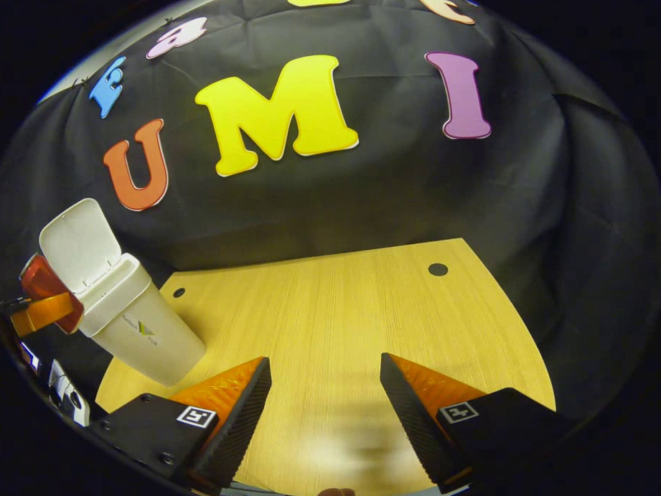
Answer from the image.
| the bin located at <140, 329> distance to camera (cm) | 28.9 |
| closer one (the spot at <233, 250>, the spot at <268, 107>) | spot at <268, 107> |
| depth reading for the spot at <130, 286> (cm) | 27.8 |
